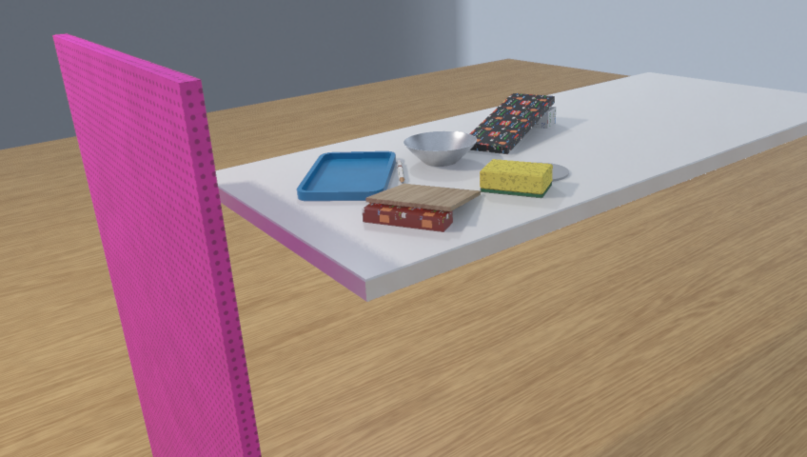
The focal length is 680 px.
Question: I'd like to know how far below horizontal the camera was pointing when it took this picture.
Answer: 23 deg

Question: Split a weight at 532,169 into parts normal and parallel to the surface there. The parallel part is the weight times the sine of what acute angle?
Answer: 1 deg

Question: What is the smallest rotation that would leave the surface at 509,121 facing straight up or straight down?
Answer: 10 deg

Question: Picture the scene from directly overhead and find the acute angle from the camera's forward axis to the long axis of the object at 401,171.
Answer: 2 deg

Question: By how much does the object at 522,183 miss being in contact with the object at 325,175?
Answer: 15 cm

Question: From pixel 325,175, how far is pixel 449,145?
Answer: 24 cm

